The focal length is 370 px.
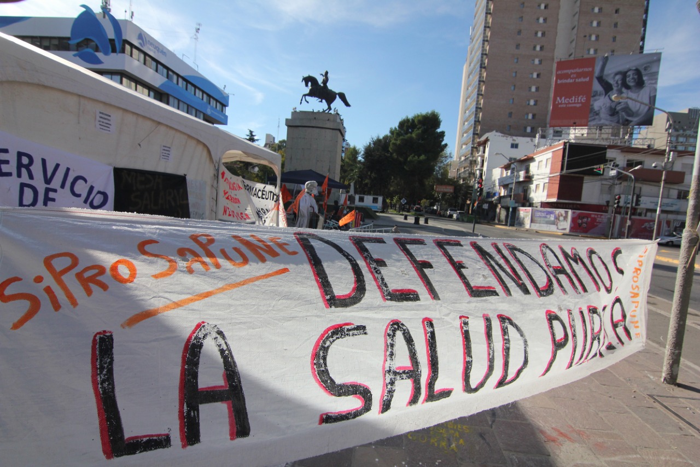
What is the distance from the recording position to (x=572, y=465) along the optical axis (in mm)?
2291

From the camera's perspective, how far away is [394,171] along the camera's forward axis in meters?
48.6

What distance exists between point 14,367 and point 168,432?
0.61m

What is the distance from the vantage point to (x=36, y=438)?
1.36 metres

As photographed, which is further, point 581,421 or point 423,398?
point 581,421

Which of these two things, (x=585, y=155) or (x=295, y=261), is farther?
(x=585, y=155)

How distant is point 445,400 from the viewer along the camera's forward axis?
2.11 m

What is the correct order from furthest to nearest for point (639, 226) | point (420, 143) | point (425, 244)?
point (420, 143)
point (639, 226)
point (425, 244)

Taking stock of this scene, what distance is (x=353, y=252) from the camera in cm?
217

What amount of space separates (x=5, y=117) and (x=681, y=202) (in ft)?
154

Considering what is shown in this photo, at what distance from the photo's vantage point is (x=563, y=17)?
62.4 meters

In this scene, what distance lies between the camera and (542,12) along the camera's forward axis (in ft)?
201

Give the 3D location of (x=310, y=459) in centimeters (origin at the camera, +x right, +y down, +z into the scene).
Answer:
(-24, 141, 229)

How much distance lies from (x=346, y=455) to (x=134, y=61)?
42921 mm

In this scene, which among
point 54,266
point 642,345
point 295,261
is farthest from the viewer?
point 642,345

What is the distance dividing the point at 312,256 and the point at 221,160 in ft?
14.0

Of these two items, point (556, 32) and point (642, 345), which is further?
point (556, 32)

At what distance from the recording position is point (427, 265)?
2350mm

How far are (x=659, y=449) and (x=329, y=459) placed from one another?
2268 mm

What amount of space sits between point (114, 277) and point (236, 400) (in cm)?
74

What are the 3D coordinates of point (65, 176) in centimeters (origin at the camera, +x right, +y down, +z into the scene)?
(-255, -51, 329)

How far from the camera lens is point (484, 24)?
6694 cm

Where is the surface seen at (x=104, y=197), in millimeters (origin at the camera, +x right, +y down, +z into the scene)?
(-2484, -366, 3711)
